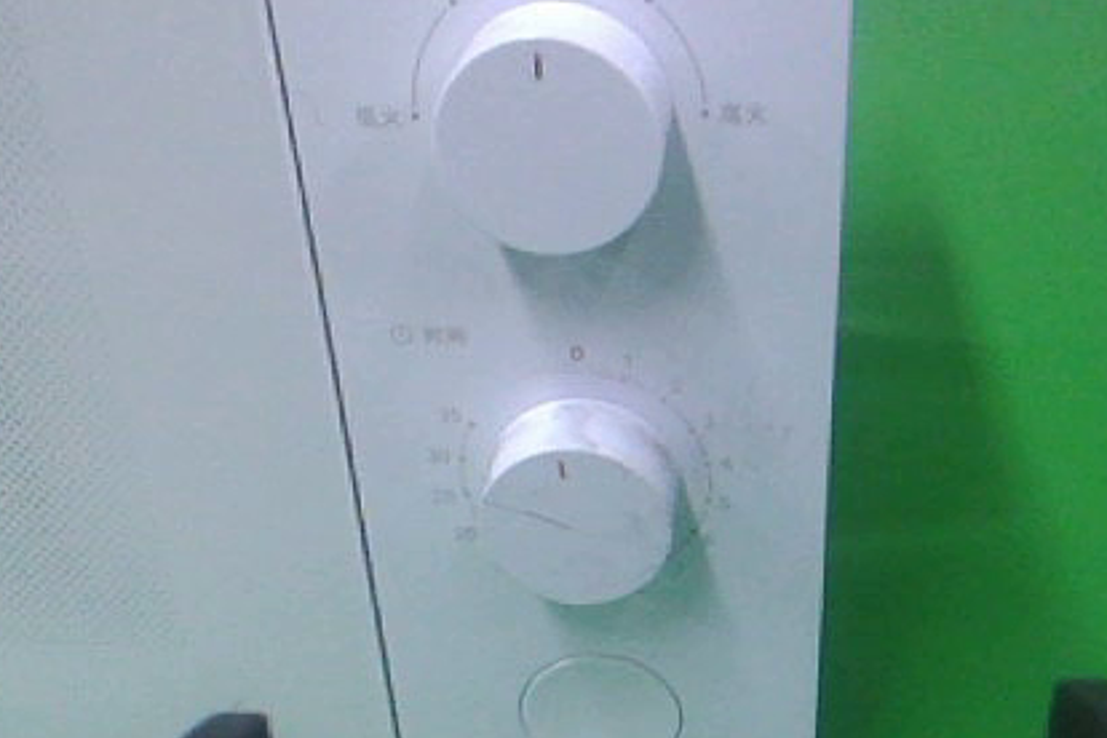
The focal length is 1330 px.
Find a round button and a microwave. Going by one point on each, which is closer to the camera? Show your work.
Round button: pixel (600, 712), depth ≈ 28.9 cm
Microwave: pixel (314, 239), depth ≈ 23.7 cm
Compare the depths: 23.7 < 28.9
Closer to the camera: microwave
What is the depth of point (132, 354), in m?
0.25
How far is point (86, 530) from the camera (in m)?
0.27
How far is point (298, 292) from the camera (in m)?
0.24
